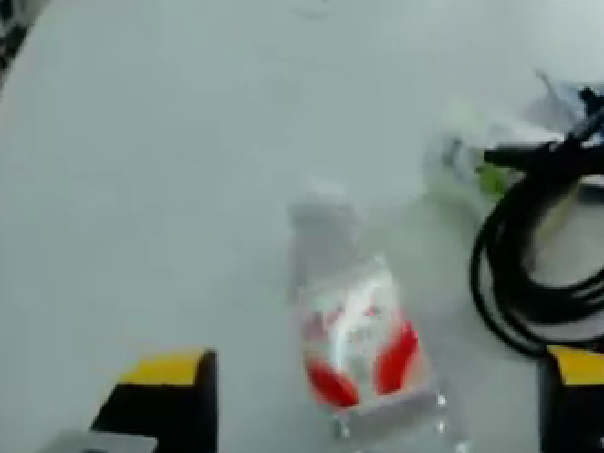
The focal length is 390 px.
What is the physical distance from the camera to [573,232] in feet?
0.621

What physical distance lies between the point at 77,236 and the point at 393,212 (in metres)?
0.234

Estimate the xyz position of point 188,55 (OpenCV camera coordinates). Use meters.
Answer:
(-0.120, -0.166, 0.353)

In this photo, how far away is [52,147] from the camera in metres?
0.332

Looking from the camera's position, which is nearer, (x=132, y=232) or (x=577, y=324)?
(x=577, y=324)

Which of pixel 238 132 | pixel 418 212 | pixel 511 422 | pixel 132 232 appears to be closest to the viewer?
pixel 511 422

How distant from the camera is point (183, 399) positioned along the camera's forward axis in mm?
90

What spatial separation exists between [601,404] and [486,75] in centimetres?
27.7

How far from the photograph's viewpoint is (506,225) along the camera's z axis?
0.484ft

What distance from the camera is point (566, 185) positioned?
133mm

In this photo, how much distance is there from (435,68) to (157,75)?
263 mm

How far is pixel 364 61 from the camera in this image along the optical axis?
298 mm

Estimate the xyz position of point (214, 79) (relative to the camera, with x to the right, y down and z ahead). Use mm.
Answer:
(-82, -127, 323)

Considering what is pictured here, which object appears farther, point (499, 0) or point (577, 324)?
point (499, 0)

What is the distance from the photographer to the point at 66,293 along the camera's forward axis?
242mm

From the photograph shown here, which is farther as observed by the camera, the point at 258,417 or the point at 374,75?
the point at 374,75

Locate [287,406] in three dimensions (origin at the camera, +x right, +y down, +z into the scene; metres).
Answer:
(-0.010, 0.090, 0.181)

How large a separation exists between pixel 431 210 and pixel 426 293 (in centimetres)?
5.2

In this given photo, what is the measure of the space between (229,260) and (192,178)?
0.074 metres

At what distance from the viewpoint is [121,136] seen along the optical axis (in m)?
0.312

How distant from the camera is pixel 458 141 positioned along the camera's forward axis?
176 mm

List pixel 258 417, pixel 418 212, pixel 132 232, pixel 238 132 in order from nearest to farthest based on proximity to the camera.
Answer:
pixel 258 417 → pixel 418 212 → pixel 132 232 → pixel 238 132

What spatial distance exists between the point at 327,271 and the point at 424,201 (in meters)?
0.093
